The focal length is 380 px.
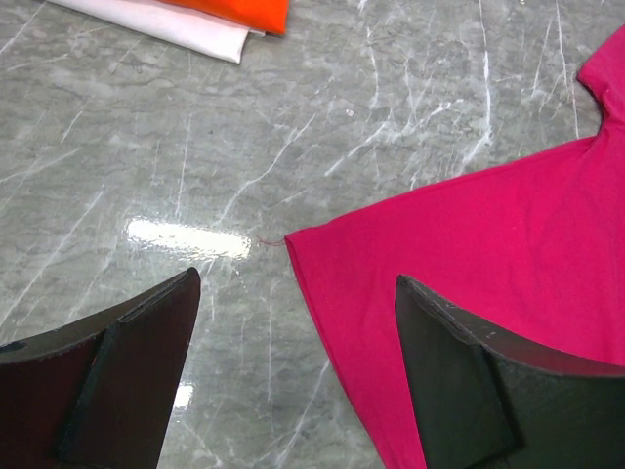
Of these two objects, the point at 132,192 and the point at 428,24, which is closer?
the point at 132,192

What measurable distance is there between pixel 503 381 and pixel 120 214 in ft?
1.003

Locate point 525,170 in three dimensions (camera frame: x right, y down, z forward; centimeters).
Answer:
(21.8, -6.8, 38.5)

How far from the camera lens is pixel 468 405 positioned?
0.263 feet

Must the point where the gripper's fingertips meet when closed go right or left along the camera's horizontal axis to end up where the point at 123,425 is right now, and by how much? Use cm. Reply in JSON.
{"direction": "left", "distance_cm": 4.0}

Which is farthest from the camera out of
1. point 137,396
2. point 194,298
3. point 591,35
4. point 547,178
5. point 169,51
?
point 591,35

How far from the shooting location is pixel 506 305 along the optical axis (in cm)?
35.9

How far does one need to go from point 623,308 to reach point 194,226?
0.427 meters

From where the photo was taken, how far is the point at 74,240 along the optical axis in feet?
0.968

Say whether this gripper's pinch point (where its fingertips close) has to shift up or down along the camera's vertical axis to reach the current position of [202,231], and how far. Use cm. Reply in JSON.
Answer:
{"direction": "up", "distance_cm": 2.3}

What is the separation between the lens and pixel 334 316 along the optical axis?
1.064ft

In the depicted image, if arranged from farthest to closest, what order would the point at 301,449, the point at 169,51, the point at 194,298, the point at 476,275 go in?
the point at 476,275 → the point at 169,51 → the point at 301,449 → the point at 194,298

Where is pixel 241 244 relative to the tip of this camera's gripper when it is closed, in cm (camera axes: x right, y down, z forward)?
(-5.2, -1.1, 17.1)

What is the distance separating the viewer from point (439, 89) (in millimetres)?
381

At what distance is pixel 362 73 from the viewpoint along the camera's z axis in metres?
0.366

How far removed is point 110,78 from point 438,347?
338 millimetres

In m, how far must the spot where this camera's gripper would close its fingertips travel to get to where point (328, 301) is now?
0.181

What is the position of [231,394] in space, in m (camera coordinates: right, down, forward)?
(-0.063, 0.125, 0.303)

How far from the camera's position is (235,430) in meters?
0.301

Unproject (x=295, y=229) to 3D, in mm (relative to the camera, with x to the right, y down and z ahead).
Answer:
(-14, -7, 332)

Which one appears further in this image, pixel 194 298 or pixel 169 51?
pixel 169 51

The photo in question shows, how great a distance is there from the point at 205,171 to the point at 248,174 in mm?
36

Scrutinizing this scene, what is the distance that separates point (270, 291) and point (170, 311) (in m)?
0.202

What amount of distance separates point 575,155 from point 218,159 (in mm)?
365

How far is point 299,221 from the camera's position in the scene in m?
0.333

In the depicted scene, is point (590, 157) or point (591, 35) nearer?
point (590, 157)

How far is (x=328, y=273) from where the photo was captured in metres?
0.329
